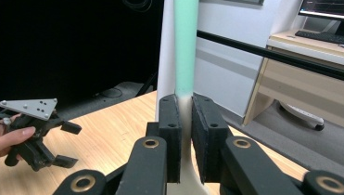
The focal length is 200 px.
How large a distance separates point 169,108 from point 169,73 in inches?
4.27

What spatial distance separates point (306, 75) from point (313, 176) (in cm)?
153.1

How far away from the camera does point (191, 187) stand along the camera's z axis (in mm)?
122

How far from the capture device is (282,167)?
1.698 feet

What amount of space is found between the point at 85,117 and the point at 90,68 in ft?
3.88

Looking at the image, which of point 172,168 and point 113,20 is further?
point 113,20

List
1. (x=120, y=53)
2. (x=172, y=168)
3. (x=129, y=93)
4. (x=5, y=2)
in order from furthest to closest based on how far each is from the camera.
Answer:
(x=129, y=93)
(x=120, y=53)
(x=5, y=2)
(x=172, y=168)

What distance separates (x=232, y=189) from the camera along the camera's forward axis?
0.07 metres

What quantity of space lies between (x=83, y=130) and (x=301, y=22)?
1894 millimetres

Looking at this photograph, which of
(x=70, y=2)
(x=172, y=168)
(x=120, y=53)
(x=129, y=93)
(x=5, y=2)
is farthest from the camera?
(x=129, y=93)

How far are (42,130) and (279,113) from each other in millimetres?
2052

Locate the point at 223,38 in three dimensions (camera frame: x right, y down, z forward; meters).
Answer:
(0.326, -0.377, 1.297)

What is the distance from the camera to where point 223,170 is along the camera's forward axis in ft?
0.25

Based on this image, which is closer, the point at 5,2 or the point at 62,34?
the point at 5,2

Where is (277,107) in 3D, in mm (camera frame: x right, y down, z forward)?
(1087, 100, 2090)

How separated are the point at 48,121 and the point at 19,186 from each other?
5.50 inches

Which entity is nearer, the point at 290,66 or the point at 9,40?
the point at 9,40

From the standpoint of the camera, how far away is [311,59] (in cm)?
123.7

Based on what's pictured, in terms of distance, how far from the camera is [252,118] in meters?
1.82

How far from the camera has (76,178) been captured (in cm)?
5.4

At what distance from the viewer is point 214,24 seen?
1.65 m

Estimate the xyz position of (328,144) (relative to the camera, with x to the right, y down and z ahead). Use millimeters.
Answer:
(1259, 377, 1635)

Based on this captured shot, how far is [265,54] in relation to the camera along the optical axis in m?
1.14
